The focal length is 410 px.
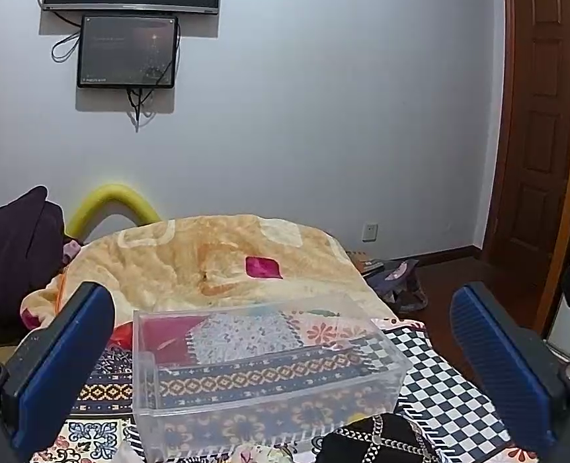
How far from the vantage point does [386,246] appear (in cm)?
222.7

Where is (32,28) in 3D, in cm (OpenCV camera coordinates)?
(-102.1, -77.0, 124.3)

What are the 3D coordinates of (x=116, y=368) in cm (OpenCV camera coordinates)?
(-22.6, 19.4, 50.0)

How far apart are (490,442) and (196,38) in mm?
1648

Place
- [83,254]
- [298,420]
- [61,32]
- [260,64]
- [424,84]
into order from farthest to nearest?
[424,84], [260,64], [61,32], [83,254], [298,420]

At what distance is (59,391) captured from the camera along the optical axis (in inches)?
3.04

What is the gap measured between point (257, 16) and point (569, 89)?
1.639 m

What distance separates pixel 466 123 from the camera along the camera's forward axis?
2.169 meters

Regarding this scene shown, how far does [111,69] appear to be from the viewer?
4.475 feet

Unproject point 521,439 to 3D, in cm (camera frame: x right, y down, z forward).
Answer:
(5.1, 4.8, 7.0)

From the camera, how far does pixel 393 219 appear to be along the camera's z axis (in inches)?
85.94

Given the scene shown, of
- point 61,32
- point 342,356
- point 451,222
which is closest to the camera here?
point 342,356

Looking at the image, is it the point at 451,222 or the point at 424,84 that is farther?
the point at 451,222

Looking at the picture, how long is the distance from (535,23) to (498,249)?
1.389 meters

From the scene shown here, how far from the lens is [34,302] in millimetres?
723

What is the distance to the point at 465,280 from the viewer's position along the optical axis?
7.163ft

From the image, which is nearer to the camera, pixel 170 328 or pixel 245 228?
pixel 170 328

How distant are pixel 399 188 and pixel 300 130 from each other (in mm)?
673

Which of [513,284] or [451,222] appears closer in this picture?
[513,284]

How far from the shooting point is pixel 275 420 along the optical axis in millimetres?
335

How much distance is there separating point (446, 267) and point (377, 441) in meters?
2.271

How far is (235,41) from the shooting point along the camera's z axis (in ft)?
5.154

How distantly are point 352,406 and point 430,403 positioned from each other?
11.0 cm
